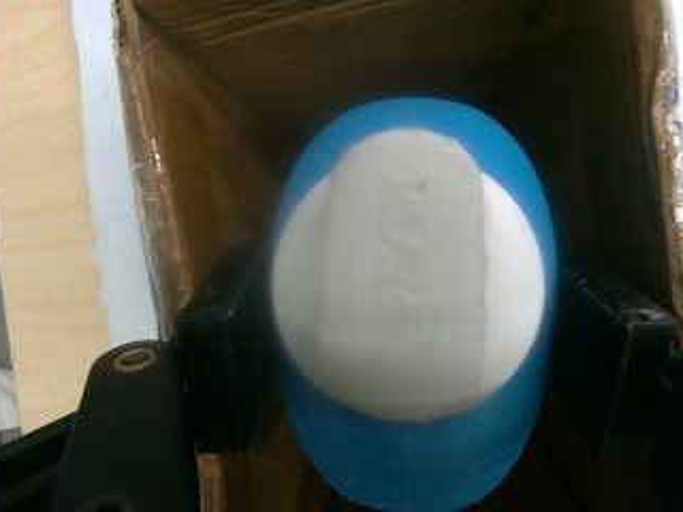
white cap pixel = [408, 289]
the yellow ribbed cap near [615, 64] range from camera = Can't see any yellow ribbed cap
